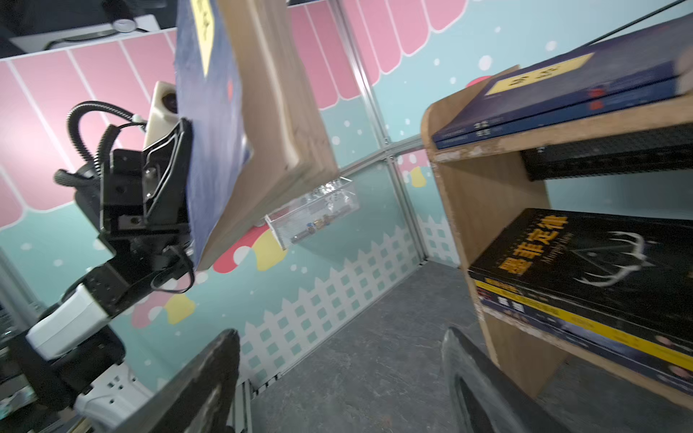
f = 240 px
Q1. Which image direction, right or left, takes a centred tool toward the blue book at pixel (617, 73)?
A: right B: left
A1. A: right

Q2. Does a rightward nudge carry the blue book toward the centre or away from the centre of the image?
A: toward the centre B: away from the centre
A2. B: away from the centre

